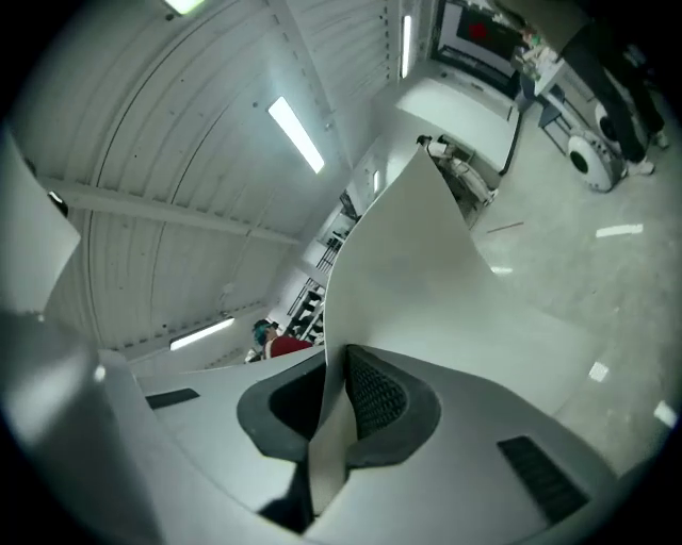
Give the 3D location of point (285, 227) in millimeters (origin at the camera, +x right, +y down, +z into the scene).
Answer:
(-1130, -783, 3001)

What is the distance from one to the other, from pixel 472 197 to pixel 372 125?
8.443 ft

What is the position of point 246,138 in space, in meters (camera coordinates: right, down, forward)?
(-1.026, -1.372, 1.296)

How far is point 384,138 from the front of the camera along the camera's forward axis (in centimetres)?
316.4

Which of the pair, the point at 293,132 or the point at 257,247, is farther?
the point at 257,247

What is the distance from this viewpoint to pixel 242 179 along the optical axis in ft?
5.288

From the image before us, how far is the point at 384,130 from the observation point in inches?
114.53

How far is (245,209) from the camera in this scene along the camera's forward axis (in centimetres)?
194.4

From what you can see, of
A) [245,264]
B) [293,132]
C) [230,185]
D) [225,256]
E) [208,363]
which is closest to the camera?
[293,132]

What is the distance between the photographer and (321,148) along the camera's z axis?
2.346 m

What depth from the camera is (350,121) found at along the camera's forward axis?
226.6 centimetres

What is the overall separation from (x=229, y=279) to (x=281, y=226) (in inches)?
53.26

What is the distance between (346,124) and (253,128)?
1751mm

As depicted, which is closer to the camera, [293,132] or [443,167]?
[293,132]

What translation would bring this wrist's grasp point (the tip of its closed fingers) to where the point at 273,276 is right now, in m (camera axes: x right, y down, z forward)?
(-1.708, 0.168, 3.681)

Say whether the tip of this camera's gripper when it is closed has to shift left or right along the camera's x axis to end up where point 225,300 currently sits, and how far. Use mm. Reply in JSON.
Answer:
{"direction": "left", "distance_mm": 2233}

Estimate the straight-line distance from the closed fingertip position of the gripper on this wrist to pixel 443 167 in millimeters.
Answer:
3197

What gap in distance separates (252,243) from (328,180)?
2.032m

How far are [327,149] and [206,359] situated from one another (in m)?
5.274

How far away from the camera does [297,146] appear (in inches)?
59.08

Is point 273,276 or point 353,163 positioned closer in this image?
point 353,163

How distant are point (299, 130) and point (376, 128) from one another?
2.630 metres

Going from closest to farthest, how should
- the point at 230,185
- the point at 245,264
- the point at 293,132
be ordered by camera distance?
1. the point at 293,132
2. the point at 230,185
3. the point at 245,264

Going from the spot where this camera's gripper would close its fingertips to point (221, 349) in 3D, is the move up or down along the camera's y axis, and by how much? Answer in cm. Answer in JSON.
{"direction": "down", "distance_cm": 207.1}

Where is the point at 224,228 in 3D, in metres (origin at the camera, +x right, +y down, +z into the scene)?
(-1.405, -0.462, 1.634)

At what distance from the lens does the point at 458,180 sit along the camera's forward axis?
86.39 inches

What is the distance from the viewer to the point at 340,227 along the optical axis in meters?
4.633
